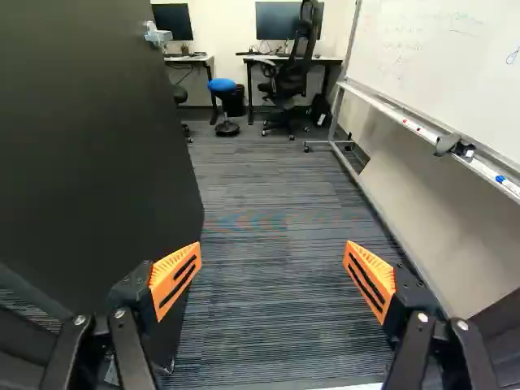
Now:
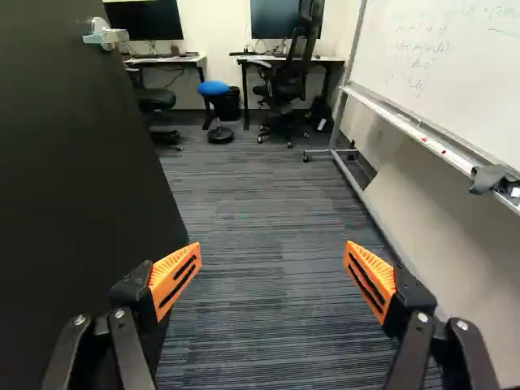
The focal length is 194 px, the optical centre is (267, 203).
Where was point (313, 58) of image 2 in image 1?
[313, 57]
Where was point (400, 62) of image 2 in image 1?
[387, 59]
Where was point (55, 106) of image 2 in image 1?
[134, 83]
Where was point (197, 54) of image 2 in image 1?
[205, 54]
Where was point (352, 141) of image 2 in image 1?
[349, 134]
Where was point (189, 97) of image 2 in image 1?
[197, 94]
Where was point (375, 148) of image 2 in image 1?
[369, 138]
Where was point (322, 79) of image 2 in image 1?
[321, 77]
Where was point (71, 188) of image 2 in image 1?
[141, 143]
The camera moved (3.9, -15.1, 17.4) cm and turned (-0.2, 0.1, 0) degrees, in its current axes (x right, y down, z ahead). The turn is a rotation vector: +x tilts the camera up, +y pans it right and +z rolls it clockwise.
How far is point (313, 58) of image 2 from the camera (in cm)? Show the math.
In image 1: (313, 57)
Lens distortion: small
With the camera's turn undone = (313, 57) rotated by (0.2, -0.1, 0) degrees = (313, 56)
Parallax in y = 56 − 58 = -2 px, too small to triangulate
Depth by eye ≈ 228.7 cm
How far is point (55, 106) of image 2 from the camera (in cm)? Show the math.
In image 1: (134, 83)
Lens distortion: too large to triangulate
Depth by eye ≈ 37.5 cm
